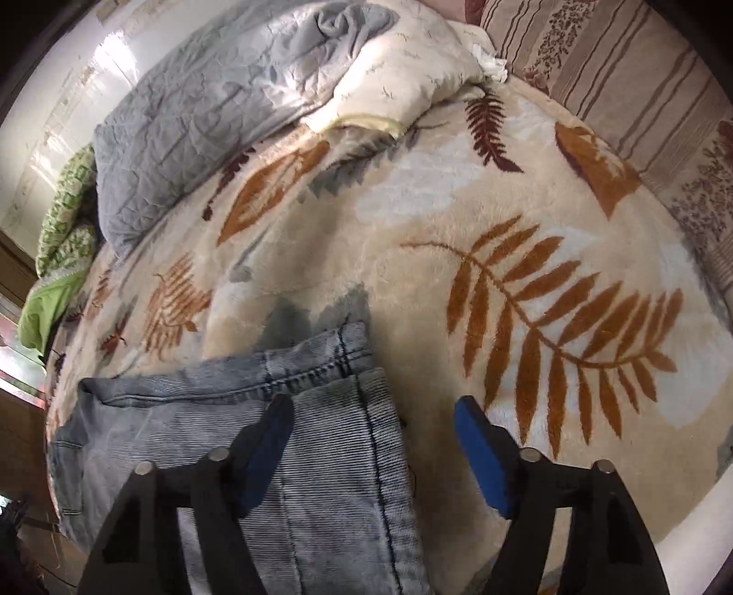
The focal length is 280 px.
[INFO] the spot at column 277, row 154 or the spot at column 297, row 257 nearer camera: spot at column 297, row 257
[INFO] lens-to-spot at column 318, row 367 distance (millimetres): 153
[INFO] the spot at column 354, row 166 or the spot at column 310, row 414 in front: spot at column 310, row 414
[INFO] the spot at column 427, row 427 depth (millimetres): 132
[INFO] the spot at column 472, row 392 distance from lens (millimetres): 132
